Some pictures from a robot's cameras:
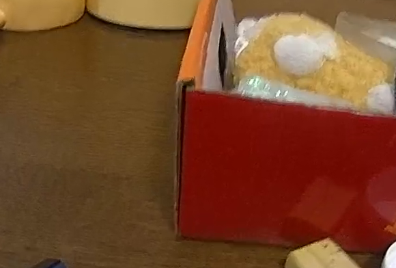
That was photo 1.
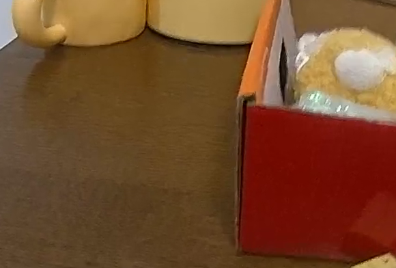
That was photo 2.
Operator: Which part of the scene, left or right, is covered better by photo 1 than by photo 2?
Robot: Right.
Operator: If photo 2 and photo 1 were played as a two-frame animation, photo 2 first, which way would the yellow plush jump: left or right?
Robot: Left.
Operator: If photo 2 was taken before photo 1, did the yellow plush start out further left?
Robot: No.
